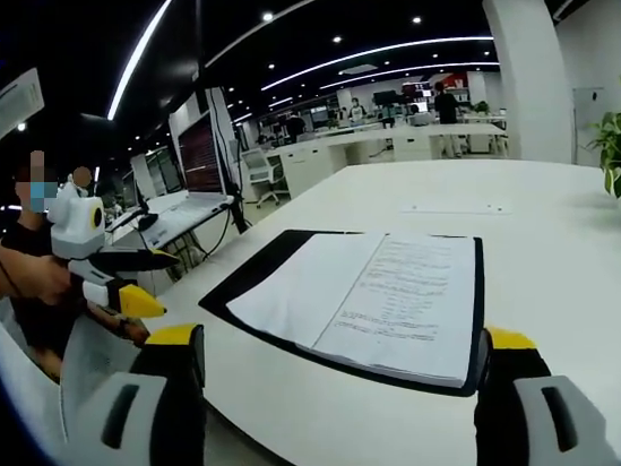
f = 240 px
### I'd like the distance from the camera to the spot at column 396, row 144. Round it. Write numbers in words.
Two hundred twenty-two centimetres

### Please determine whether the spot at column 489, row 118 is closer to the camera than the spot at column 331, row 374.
No

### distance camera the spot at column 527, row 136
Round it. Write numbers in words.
One hundred fifty-seven centimetres

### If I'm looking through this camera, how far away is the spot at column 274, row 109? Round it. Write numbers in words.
Five hundred sixty-one centimetres

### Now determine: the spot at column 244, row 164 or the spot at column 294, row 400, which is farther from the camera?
The spot at column 244, row 164

